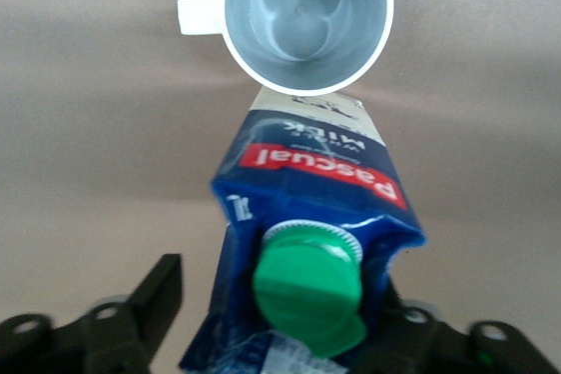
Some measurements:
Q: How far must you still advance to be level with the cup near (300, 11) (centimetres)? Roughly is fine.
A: I'd say 12 cm.
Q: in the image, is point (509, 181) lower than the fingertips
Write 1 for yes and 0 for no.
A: 0.
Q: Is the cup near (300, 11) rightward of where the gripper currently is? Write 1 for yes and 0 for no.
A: 1
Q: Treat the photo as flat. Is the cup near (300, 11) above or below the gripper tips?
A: The cup near (300, 11) appears above the gripper tips in the photo.
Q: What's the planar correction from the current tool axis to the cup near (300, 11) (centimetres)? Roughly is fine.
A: Move the gripper 1 cm to the right and 14 cm up.
